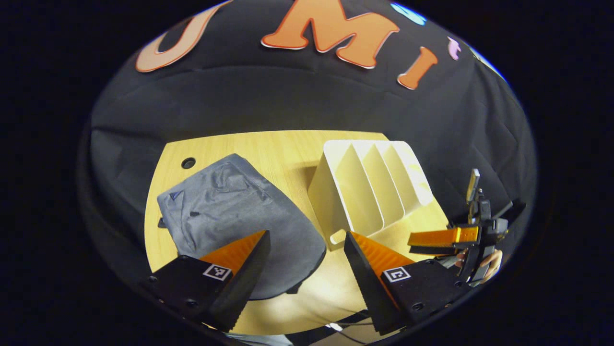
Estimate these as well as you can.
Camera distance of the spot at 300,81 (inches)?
16.6 inches.
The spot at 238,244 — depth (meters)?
0.110 meters.
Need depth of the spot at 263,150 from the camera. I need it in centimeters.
56.7 centimeters.
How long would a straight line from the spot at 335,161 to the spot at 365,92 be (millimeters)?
402 millimeters.
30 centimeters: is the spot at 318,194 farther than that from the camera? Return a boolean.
True
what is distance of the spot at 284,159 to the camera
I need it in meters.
0.560 meters.
